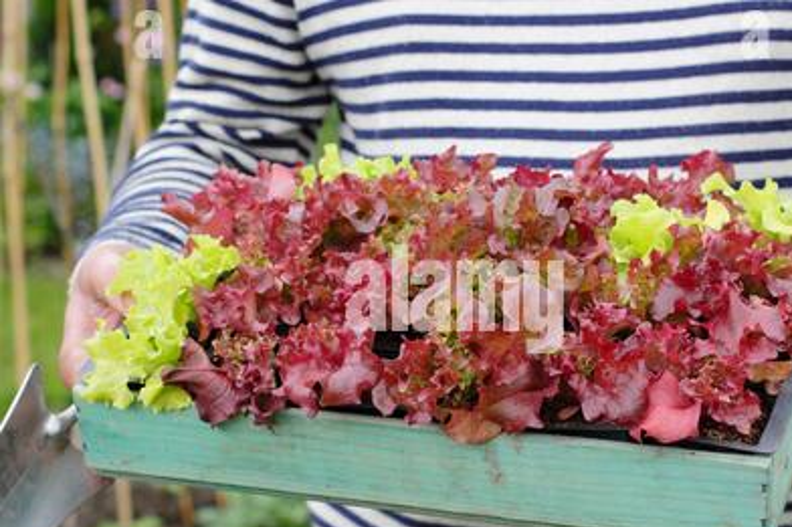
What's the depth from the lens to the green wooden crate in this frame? around 128 cm
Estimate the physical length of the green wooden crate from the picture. around 43 cm
